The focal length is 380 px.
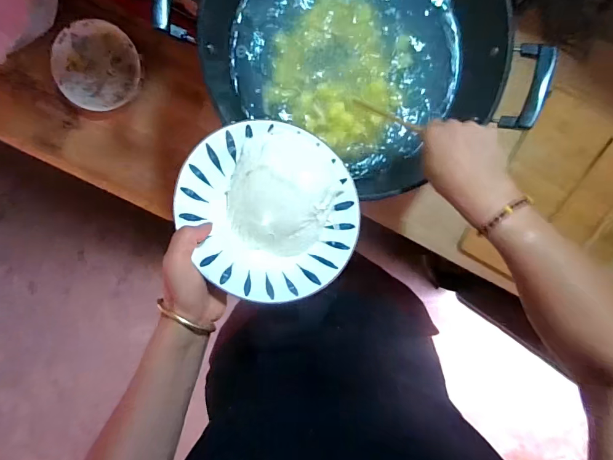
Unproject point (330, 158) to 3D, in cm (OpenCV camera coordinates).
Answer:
(2.7, -8.1, 42.7)

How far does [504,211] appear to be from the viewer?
13.76 inches

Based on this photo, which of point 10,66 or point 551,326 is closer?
point 551,326

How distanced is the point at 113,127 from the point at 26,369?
4.556 feet

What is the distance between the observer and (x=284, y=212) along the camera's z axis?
0.410m

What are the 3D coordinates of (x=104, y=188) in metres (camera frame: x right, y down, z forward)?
(-0.495, -0.102, 0.923)

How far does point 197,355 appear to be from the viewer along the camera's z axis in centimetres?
37.6

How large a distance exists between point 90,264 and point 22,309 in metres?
0.357

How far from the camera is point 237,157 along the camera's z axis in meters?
0.420

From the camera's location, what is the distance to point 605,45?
0.663 meters

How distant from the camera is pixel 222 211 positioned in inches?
16.69

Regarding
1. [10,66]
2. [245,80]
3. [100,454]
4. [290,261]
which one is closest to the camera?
[100,454]

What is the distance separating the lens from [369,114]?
21.37 inches

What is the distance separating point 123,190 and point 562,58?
0.983 meters

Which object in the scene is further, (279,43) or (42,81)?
(42,81)

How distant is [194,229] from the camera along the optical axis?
35.5 centimetres

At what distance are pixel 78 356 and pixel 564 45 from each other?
1.954 meters

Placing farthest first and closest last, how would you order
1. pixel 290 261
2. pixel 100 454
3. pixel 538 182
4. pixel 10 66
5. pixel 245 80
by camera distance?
pixel 10 66
pixel 538 182
pixel 245 80
pixel 290 261
pixel 100 454

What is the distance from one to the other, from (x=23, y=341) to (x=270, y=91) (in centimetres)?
174.9

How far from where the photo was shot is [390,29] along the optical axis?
53.2 centimetres

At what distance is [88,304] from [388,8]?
1636 millimetres

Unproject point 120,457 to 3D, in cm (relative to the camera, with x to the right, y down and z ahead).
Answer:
(-16.2, 19.9, 32.9)
